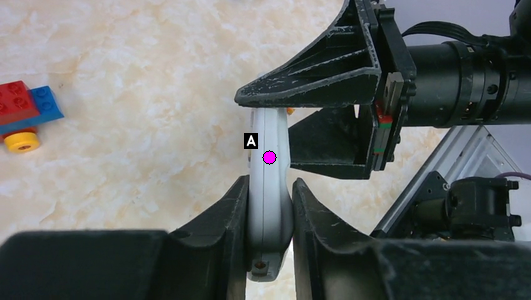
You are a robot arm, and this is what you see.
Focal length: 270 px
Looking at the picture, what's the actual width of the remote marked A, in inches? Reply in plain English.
Just about 0.7 inches.

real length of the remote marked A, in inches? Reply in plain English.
Somewhere around 3.6 inches.

